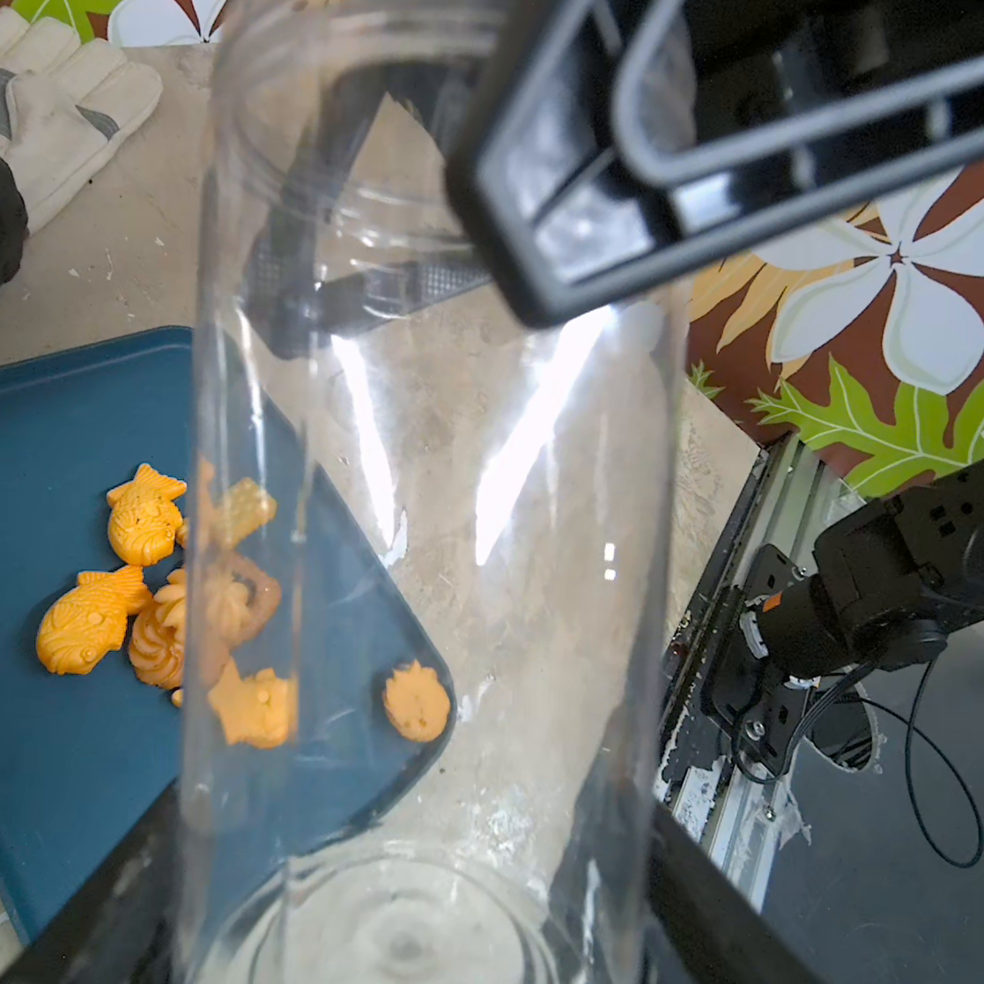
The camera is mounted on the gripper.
(1) Quick check: width of the fish-shaped cookie at (84, 626)?
Solution: Around 3.5 cm, I'd say.
(2) Let me know the depth of the fish-shaped cookie at (84, 626).
Solution: It's about 27.9 cm away.
